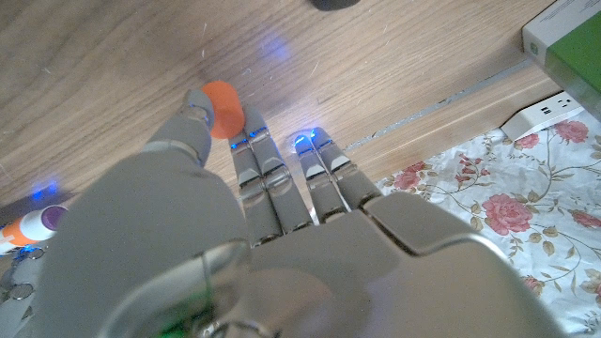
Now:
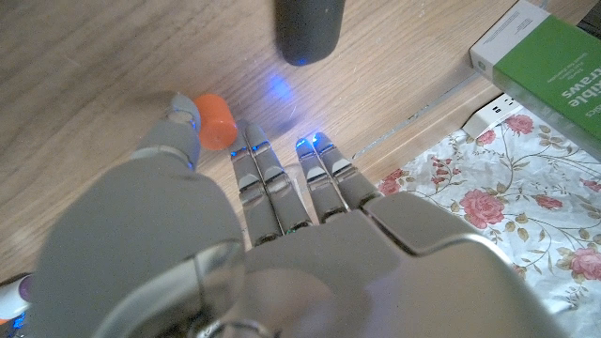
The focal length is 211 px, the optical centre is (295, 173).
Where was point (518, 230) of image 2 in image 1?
[544, 243]
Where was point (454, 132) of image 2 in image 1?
[491, 131]
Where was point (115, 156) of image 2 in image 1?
[145, 81]
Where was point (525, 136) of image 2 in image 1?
[575, 145]
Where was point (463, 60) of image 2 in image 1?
[512, 40]
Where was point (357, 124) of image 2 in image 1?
[381, 97]
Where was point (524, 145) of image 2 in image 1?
[571, 155]
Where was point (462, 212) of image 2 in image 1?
[483, 215]
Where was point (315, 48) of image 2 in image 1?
out of view
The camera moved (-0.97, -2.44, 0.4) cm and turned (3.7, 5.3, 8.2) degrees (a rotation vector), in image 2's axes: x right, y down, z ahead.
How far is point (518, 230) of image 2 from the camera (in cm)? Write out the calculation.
In image 1: (544, 243)
Lens distortion: small
With the camera's turn undone = (544, 243) rotated by (-3.7, -5.3, -8.2) degrees = (513, 218)
Shift in y = 218 − 230 = -12 px
Pixels from centre = 218 − 173 = 45 px
Depth = (focal length × move down − pixels from centre × move ahead) ÷ shift = (211 × (-2.44) − 45 × 0.4) ÷ (-12) = (-514.84 − 18) ÷ (-12) = -532.84 ÷ (-12) = 44.4 cm
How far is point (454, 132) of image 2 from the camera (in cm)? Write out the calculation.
In image 1: (491, 131)
Lens distortion: small
With the camera's turn undone = (491, 131) rotated by (-3.7, -5.3, -8.2) degrees = (449, 124)
Shift in y = 124 − 132 = -8 px, too small to triangulate
Depth ≈ 57.8 cm
